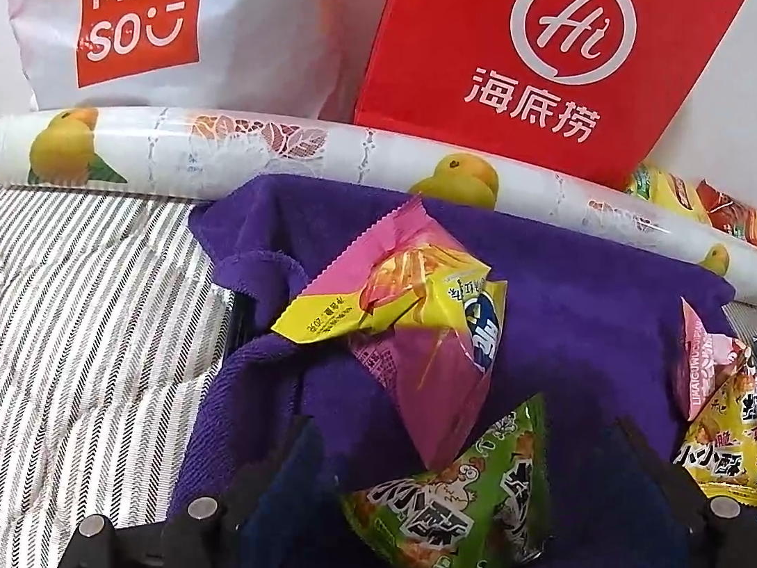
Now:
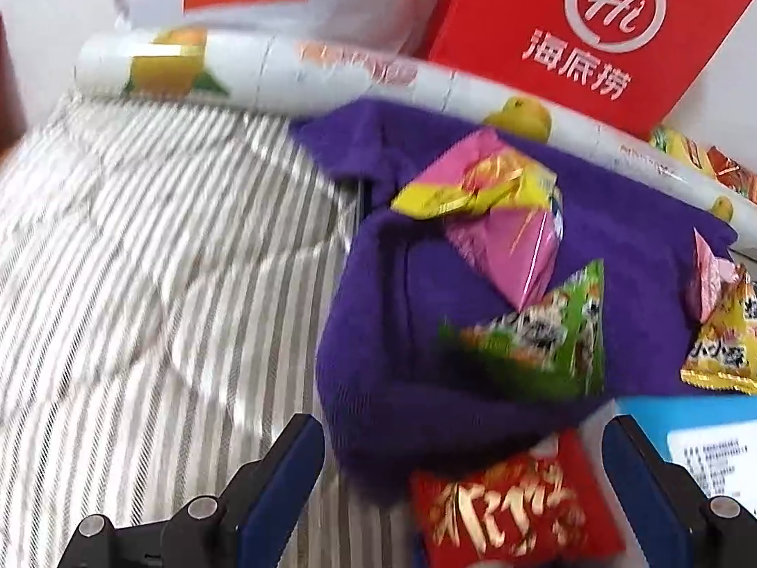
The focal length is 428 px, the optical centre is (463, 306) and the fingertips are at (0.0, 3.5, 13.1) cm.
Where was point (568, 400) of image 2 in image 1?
out of view
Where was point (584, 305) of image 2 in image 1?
[505, 473]
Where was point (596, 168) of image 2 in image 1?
[559, 231]
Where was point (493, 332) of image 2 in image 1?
[382, 511]
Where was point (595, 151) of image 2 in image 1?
[557, 212]
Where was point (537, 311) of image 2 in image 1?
[436, 489]
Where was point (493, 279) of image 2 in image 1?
[402, 415]
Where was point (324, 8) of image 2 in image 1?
[219, 68]
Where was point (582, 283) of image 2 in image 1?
[507, 435]
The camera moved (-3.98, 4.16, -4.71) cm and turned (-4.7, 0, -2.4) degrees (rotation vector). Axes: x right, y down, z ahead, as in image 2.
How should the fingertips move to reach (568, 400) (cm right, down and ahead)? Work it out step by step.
Same point in image 1: out of view, so can't triangulate
Depth by eye ≈ 15.1 cm
Right of the camera ≈ 3.8 cm
Down from the camera ≈ 3.5 cm
From the fingertips = (right, down, depth) - fingertips = (3.8, 3.5, 15.1) - (0.0, 3.5, 13.1) = (3.8, 0.0, 2.0) cm
Would the fingertips close on that exact spot? no
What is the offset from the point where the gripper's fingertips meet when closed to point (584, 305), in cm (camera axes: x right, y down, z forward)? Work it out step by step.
Same point in image 1: (505, 473)
Lens distortion: small
Without the rotation = (505, 473) rotated by (4.7, 0, 2.4) degrees = (498, 435)
Disparity in y = 435 - 305 = 130 px
Pixels from centre = 435 - 306 = 129 px
Depth = (focal length * move down - pixels from centre * move ahead) / disparity = (428 * 4.16 - 129 * (-4.71)) / 130 = (1780.48 - (-607.59)) / 130 = 2388.07 / 130 = 18.4 cm
Right of the camera = (x - centre x) * depth / focal length = (584 - 463) * 18.4 / 428 = 5.2 cm
Down from the camera = (y - centre y) * depth / focal length = (305 - 306) * 18.4 / 428 = 0.0 cm
From the fingertips = (right, down, depth) - fingertips = (5.2, 0.0, 18.4) - (0.0, 3.5, 13.1) = (5.2, -3.5, 5.3) cm
Would the fingertips close on that exact spot? no
